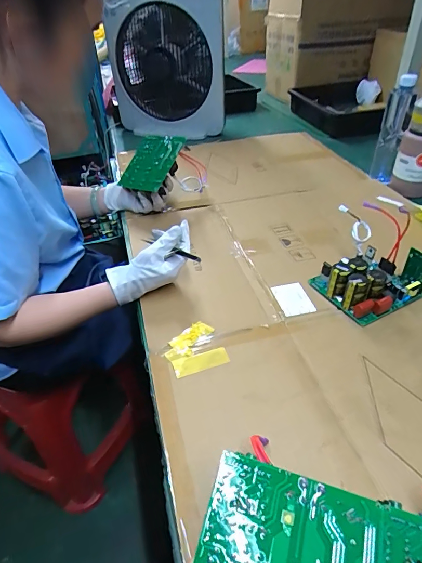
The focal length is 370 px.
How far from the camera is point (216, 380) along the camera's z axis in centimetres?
48.5

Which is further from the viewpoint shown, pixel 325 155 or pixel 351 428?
pixel 325 155

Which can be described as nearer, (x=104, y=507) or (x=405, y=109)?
(x=405, y=109)

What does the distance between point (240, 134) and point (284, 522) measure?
1.278 meters

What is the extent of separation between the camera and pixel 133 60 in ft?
4.488

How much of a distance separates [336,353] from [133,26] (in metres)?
1.292

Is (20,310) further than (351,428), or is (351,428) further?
(20,310)

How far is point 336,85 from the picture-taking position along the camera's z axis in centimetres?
153.9

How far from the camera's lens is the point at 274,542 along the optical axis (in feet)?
0.840

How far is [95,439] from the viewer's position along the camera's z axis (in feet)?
4.135

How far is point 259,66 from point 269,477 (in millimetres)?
2805

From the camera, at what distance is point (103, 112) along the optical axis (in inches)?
61.93

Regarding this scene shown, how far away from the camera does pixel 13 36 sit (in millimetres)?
471

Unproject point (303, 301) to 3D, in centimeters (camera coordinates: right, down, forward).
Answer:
(14.7, 3.2, 59.4)

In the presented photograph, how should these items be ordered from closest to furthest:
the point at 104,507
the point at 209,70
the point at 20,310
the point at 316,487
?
the point at 316,487
the point at 20,310
the point at 104,507
the point at 209,70

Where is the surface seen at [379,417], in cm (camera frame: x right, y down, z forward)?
(19.5, 15.8, 43.3)

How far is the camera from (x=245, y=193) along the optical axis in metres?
0.909

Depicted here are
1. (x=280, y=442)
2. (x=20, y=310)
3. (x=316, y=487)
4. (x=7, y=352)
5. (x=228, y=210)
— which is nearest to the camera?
(x=316, y=487)

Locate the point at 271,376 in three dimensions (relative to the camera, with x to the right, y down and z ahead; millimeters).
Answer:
(78, 124, 484)

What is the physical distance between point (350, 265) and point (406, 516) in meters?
0.378

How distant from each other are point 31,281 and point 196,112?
3.048ft

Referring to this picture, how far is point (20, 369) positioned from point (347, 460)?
57.8 centimetres

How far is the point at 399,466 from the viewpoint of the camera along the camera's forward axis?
0.389 meters
